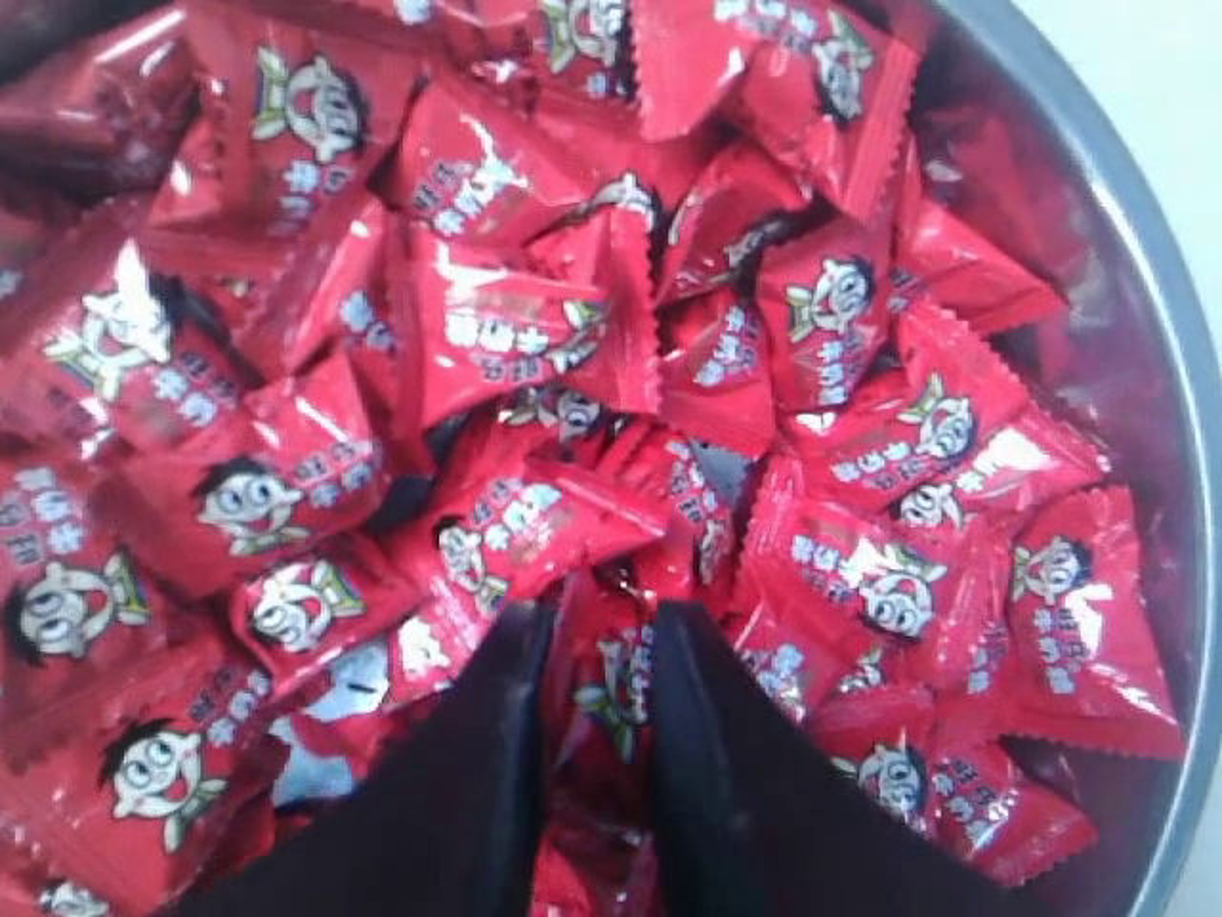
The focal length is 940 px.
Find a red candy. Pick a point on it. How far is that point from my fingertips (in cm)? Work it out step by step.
Where the fingertips would meet: at (604, 668), depth ≈ 12.0 cm
Red candy: at (1089, 686), depth ≈ 16.0 cm
Ahead = object depth - fingertip depth = 16.0 - 12.0 = 4.0 cm
Right of the fingertips ≈ 8.1 cm
Down from the fingertips ≈ 1.3 cm
Total distance = sqrt(ahead^2 + right^2 + down^2) = sqrt(4.0^2 + 8.1^2 + 1.3^2) = 9.1 cm
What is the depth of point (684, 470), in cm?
15.5
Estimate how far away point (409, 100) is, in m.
0.13
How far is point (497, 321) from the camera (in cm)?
13.4
